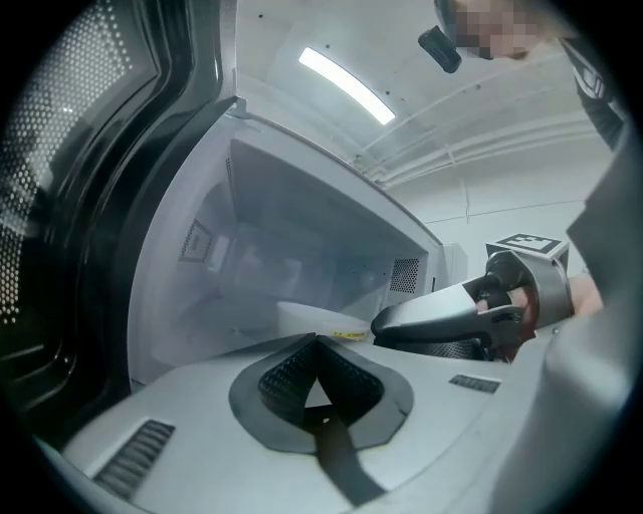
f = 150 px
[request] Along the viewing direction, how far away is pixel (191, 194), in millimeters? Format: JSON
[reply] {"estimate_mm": 81}
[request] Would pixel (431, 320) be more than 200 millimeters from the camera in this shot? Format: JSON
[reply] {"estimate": false}
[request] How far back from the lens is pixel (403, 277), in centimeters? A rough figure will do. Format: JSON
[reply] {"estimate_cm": 23}
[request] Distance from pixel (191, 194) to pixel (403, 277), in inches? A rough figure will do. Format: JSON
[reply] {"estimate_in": 11}
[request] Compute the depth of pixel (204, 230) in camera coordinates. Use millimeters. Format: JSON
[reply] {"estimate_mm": 196}
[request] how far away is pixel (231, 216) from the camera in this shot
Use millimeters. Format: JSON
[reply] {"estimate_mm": 246}
